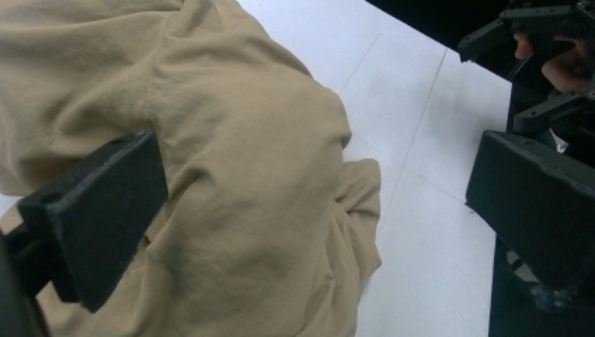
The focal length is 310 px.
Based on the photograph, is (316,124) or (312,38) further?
(312,38)

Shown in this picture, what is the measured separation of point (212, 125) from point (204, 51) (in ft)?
0.14

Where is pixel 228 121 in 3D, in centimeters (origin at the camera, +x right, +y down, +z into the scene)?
(-2.7, -1.8, 11.9)

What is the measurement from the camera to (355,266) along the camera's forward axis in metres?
0.17

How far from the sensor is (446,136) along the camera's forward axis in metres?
0.34

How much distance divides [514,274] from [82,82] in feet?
1.12

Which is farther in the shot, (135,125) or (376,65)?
(376,65)

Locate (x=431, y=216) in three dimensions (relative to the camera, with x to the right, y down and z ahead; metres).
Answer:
(0.124, 0.044, 0.280)

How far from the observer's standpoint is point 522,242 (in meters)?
0.07

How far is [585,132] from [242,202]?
34.2cm

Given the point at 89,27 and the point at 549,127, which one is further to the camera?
the point at 549,127

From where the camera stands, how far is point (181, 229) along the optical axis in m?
0.11

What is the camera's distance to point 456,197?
0.30 meters

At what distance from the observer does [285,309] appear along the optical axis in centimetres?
12.9

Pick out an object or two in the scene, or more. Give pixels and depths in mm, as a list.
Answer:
- cloth (239, 174): 115 mm

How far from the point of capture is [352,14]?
16.35 inches

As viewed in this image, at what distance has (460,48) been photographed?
294 millimetres

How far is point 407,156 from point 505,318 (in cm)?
15.9
